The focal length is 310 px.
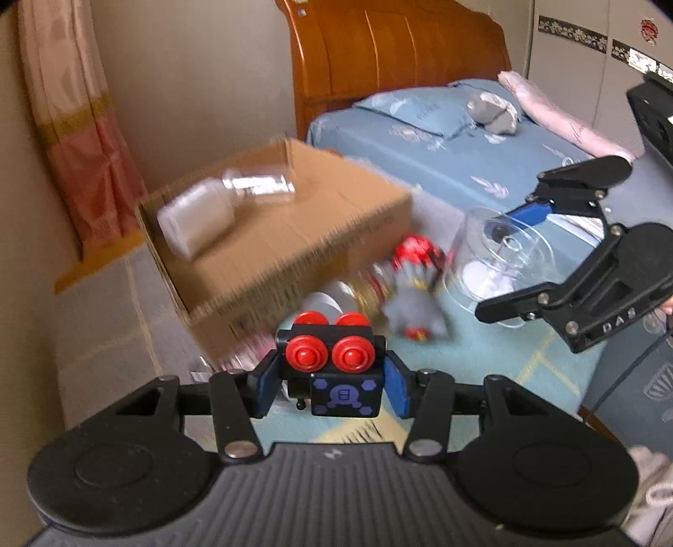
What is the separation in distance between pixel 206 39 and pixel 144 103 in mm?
324

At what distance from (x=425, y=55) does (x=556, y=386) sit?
5.183ft

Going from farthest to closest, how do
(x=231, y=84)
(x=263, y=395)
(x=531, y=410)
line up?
(x=231, y=84)
(x=263, y=395)
(x=531, y=410)

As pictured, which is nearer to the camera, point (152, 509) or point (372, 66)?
point (152, 509)

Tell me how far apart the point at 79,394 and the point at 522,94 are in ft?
6.203

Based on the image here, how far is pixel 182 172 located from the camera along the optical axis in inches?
42.65

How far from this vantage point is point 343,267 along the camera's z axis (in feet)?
0.971

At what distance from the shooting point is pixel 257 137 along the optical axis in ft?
3.967

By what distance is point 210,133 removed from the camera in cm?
107.1

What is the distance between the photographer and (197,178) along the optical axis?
38.7 centimetres

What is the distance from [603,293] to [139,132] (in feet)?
4.131

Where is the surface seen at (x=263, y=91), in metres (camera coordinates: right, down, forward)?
(-0.285, -0.780, 1.089)

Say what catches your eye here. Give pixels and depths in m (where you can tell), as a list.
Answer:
- bed (483, 139): 0.944 m
- cardboard box (294, 248)
- grey toy (414, 314): 0.254 m

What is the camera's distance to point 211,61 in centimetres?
88.9

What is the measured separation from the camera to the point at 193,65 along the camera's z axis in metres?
0.857

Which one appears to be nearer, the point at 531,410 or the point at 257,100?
the point at 531,410

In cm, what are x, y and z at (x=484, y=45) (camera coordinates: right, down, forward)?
(95.3, -149.8, 138.6)

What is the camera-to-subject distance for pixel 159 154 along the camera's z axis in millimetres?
980
